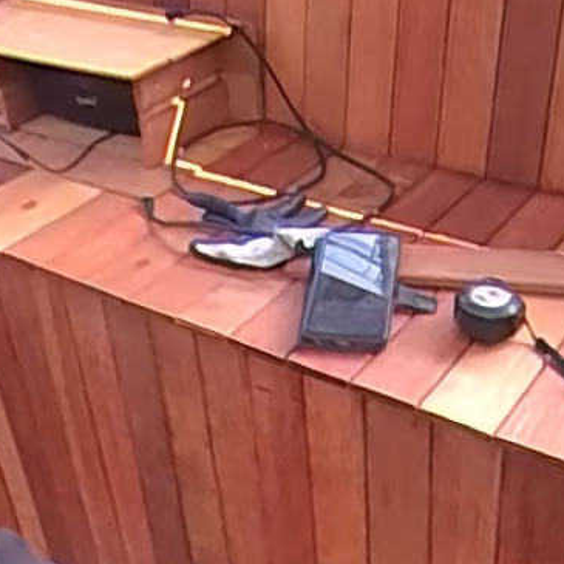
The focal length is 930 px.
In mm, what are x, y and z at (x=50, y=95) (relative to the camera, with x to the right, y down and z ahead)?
(-332, -268, 1320)

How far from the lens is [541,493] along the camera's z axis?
0.760 meters

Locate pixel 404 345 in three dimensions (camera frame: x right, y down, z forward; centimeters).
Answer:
(11.2, 5.8, 85.5)

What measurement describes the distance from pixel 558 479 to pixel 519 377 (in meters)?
0.105

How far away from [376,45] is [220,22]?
0.206m

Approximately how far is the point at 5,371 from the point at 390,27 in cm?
68.2

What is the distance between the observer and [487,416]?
759 millimetres

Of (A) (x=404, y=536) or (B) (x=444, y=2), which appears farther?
(B) (x=444, y=2)

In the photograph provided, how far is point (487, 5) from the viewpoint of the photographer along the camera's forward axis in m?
1.080

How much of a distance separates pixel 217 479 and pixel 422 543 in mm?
268

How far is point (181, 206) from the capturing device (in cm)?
109.6

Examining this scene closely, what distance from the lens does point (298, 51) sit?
125.6 cm

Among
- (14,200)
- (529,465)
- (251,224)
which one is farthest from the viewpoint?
(14,200)

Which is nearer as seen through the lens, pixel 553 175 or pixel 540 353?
pixel 540 353

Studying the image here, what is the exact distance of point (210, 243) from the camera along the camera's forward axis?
1.005 meters

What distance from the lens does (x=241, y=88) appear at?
4.159 ft

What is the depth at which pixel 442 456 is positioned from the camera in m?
0.812

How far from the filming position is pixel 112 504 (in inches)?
48.50

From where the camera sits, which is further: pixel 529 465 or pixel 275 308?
pixel 275 308

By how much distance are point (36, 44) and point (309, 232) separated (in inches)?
18.89

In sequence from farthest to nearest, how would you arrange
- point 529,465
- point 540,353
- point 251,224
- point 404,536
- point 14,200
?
1. point 14,200
2. point 251,224
3. point 404,536
4. point 540,353
5. point 529,465

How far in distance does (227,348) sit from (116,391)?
0.774 ft

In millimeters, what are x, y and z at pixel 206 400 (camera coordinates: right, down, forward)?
(-82, 128, 1001)
